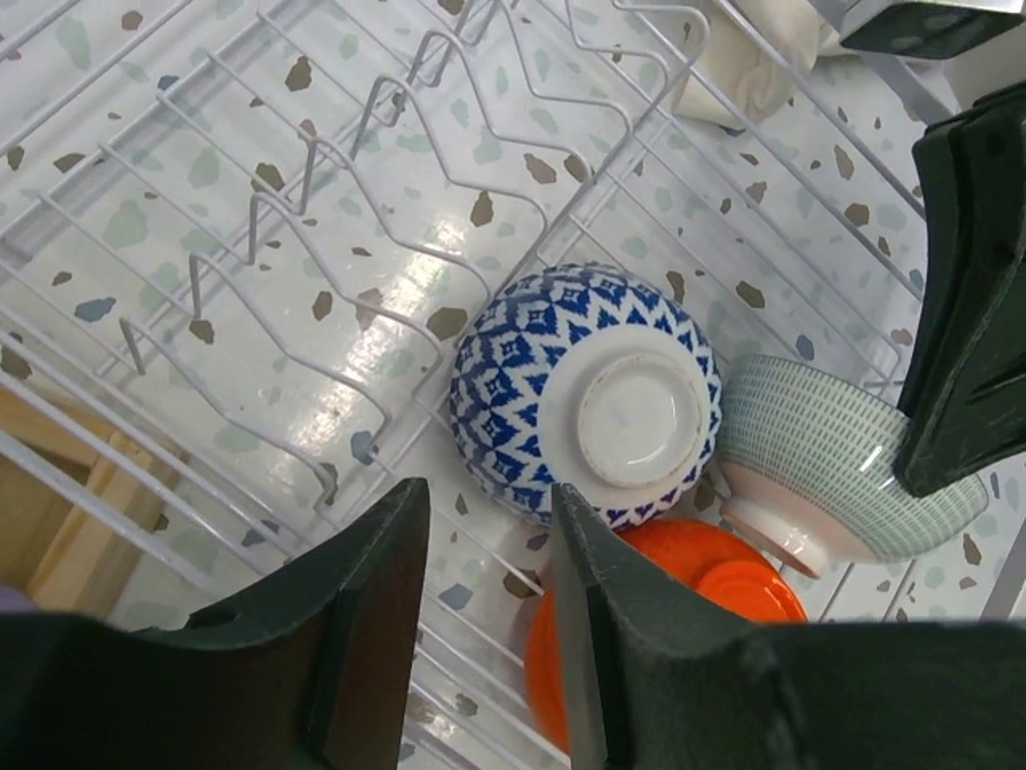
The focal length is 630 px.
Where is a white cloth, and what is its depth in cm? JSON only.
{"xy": [735, 64], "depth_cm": 33.6}
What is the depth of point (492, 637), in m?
0.293
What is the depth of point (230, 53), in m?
0.291
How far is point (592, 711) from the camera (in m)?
0.072
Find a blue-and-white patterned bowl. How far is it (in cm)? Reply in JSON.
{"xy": [585, 385], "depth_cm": 22.3}
